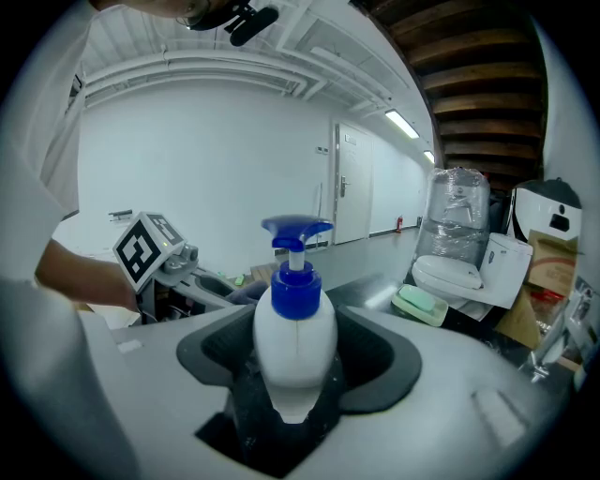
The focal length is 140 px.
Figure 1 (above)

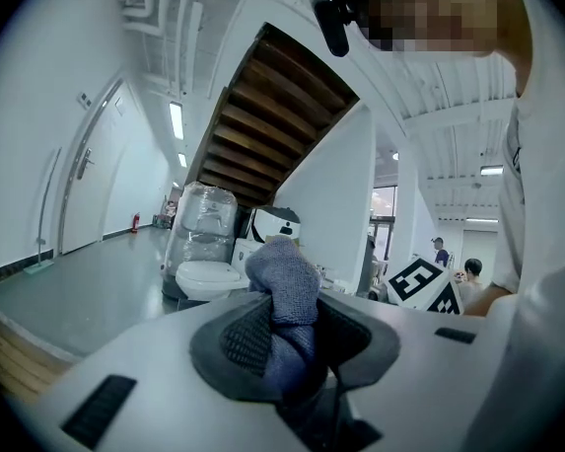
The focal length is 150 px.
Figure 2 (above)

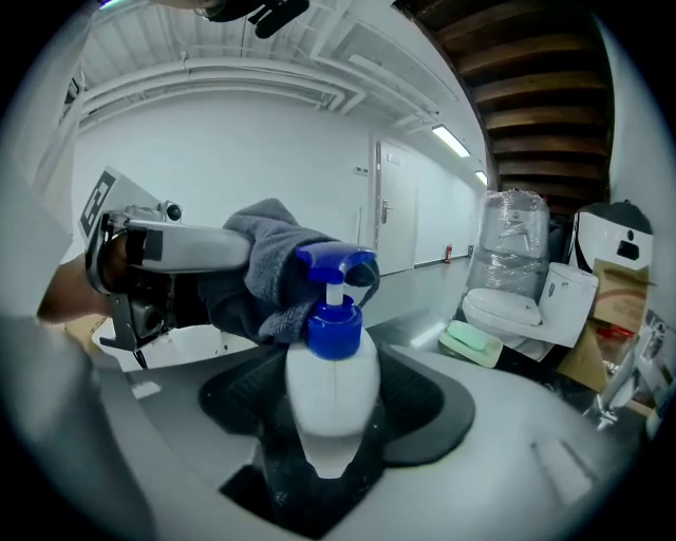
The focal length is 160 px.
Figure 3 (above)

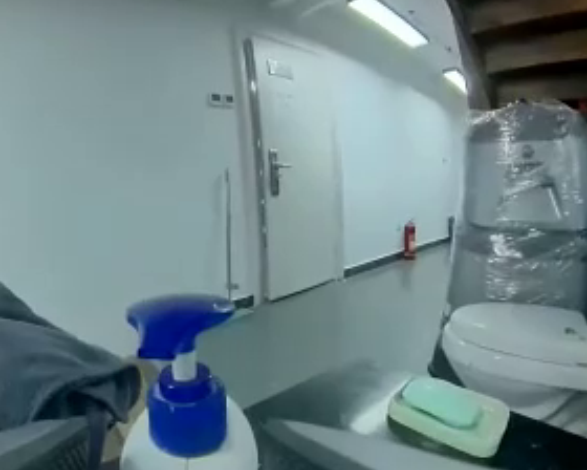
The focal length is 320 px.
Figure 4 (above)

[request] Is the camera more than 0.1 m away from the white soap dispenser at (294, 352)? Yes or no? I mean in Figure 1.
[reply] No
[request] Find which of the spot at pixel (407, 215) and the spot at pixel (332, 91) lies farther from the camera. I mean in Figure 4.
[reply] The spot at pixel (407, 215)
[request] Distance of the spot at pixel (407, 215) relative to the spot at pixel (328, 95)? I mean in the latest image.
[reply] About 1.83 m
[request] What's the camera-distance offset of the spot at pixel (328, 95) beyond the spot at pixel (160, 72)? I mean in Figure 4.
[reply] About 1.13 m
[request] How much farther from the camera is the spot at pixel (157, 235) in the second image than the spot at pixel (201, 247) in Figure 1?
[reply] 1.70 m
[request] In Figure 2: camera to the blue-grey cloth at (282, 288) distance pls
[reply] About 0.09 m
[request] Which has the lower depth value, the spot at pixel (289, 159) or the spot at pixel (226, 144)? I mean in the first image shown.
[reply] The spot at pixel (226, 144)
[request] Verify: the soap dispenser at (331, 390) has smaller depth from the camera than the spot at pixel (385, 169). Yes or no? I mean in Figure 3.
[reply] Yes
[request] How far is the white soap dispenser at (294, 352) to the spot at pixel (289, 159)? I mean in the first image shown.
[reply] About 1.94 m
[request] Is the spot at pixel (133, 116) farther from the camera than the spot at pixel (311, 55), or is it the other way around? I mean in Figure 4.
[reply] The spot at pixel (311, 55)
